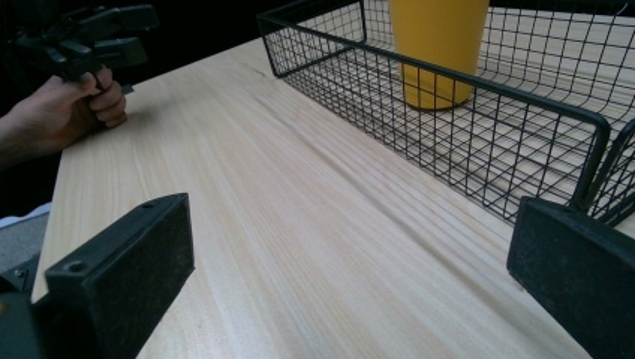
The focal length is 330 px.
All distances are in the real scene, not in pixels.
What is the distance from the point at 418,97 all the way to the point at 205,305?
0.695 ft

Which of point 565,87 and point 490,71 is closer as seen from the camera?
point 565,87

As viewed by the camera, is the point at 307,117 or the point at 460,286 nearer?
the point at 460,286

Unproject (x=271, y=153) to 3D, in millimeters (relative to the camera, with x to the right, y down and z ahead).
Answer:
(-40, -23, 288)

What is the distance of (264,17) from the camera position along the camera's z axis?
0.37 m

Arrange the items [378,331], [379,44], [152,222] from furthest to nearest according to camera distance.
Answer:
[379,44]
[378,331]
[152,222]

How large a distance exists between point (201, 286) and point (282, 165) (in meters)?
0.12

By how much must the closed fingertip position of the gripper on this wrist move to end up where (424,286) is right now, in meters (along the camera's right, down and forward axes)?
(0.045, 0.047, 0.050)

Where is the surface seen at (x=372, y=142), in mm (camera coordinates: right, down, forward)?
(45, -30, 268)

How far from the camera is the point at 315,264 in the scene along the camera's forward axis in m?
0.19

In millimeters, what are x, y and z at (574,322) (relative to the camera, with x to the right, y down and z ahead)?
(58, 32, 72)

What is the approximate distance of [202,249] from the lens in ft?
0.71

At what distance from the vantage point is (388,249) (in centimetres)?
18.5

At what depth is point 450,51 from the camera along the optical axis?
0.24m

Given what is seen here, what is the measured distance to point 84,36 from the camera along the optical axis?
0.36 m

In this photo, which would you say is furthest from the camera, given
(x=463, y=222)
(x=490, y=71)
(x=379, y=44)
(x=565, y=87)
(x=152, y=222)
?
(x=379, y=44)

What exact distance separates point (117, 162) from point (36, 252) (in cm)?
139.9

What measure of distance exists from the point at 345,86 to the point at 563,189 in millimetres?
234

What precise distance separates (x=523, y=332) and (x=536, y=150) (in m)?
0.13

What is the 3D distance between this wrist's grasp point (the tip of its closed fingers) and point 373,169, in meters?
0.13

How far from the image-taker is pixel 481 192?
0.664 feet

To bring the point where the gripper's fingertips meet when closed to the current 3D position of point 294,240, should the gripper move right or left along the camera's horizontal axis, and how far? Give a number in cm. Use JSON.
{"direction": "left", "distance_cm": 2.3}

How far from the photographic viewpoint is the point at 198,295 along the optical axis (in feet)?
0.61

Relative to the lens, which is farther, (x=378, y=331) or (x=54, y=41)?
(x=54, y=41)

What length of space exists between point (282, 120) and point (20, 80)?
296mm

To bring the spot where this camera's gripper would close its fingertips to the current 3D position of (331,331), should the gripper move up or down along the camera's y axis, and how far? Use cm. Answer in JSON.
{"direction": "down", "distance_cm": 6.6}

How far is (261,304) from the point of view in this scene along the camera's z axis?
0.17 metres
